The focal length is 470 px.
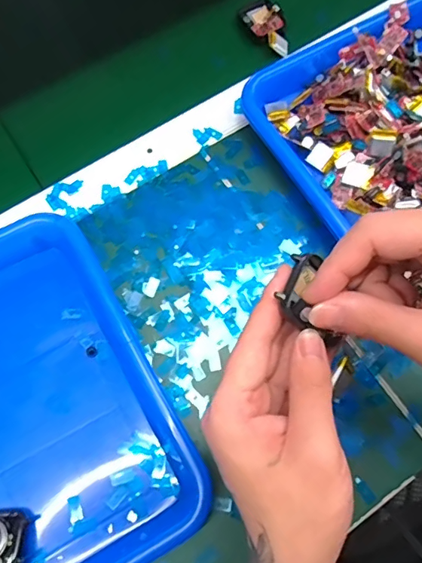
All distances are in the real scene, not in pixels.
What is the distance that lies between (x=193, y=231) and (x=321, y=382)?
0.194 metres

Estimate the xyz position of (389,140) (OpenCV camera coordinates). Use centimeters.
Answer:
(13.7, -10.8, 35.9)

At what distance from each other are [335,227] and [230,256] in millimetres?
84

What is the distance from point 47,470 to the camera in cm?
31.8

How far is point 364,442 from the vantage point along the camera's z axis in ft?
1.061

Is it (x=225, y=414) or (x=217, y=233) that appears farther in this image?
(x=217, y=233)

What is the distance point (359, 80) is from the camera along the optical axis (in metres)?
0.375

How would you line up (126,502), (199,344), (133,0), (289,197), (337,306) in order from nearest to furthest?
1. (337,306)
2. (126,502)
3. (199,344)
4. (289,197)
5. (133,0)

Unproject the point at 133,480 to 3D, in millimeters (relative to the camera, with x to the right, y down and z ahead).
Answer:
(-53, 135, 316)

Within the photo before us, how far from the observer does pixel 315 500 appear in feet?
0.661

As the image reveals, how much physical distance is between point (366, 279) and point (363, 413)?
0.134 metres

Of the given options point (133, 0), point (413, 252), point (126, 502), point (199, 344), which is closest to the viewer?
point (413, 252)

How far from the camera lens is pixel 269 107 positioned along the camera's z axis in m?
0.399

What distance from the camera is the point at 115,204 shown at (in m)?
0.387

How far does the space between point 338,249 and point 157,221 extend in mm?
201

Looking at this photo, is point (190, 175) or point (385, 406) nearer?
point (385, 406)

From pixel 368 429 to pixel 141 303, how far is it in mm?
190

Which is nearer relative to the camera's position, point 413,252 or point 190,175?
point 413,252

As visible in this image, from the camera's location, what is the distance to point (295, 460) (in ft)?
0.675

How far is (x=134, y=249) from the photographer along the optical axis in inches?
14.70

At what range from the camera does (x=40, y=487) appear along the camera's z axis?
0.315m

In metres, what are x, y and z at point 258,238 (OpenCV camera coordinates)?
(0.039, -0.035, 0.378)

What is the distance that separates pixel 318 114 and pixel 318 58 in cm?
7.1
